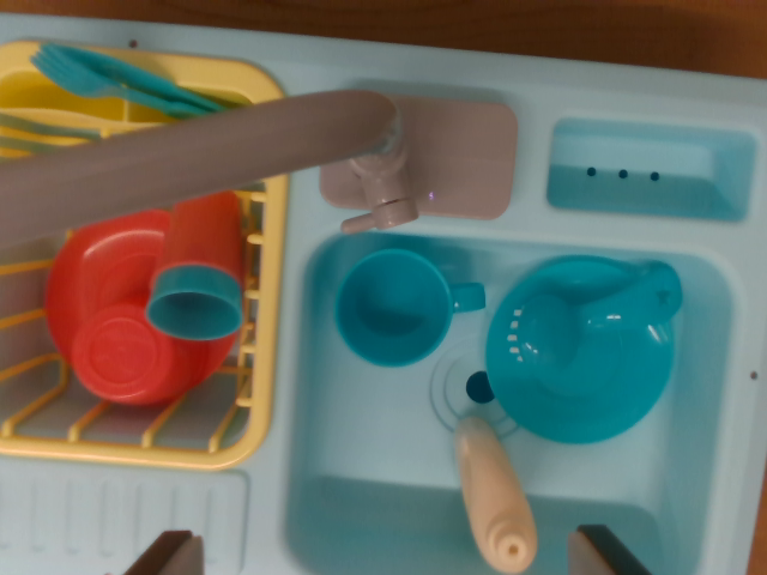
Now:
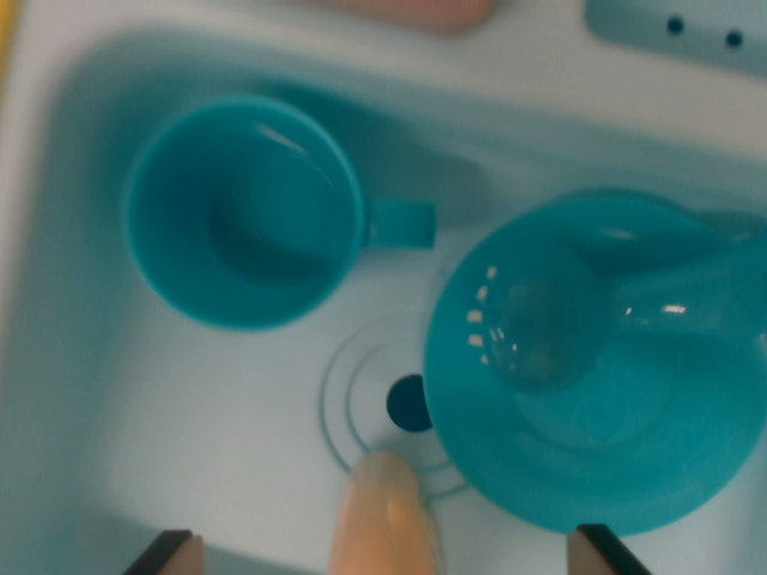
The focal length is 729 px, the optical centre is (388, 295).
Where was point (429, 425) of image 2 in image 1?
[493, 398]
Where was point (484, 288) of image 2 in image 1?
[515, 321]
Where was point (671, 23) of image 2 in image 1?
[589, 171]
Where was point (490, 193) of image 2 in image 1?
[507, 267]
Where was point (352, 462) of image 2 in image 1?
[453, 426]
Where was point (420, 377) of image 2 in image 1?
[484, 373]
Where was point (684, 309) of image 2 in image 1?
[619, 316]
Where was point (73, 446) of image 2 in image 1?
[307, 439]
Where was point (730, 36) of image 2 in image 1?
[620, 173]
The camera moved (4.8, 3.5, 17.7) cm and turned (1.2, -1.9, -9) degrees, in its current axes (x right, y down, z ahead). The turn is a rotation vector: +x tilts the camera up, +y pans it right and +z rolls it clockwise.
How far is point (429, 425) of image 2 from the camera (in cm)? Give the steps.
In image 1: (493, 398)
Lens distortion: small
Corrected for the turn = (493, 398) rotated by (-1.2, 1.9, 9) degrees = (499, 431)
Disparity in x = 499 - 429 = 70 px
Pixels from centre = 499 - 388 = 111 px
Depth = (focal length * move right - pixels from centre * move ahead) / disparity = (729 * 4.8 - 111 * 17.7) / 70 = (3499.2 - 1964.7) / 70 = 1534.5 / 70 = 21.9 cm
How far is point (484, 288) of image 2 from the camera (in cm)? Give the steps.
In image 1: (515, 321)
Lens distortion: small
Corrected for the turn = (515, 321) rotated by (-1.2, 1.9, 9) degrees = (533, 358)
Disparity in y = 358 - 288 = 70 px
Pixels from centre = 358 - 295 = 63 px
Depth = (focal length * move down - pixels from centre * move ahead) / disparity = (729 * 3.5 - 63 * 17.7) / 70 = (2551.5 - 1115.1) / 70 = 1436.4 / 70 = 20.5 cm
